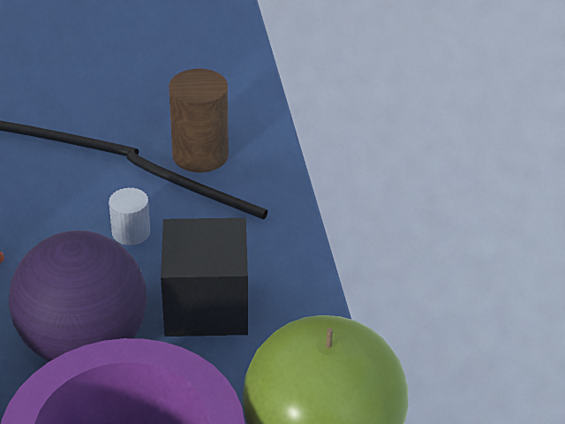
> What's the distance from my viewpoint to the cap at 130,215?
66.8cm.
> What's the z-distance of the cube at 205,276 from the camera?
60.4cm.
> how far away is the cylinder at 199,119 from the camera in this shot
70.3cm.
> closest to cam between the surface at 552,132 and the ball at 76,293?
The ball at 76,293.
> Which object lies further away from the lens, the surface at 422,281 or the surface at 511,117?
The surface at 511,117.
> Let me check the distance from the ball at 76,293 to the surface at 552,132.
176.4cm.
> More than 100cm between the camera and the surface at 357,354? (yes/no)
No.
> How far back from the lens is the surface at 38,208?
70.3cm.
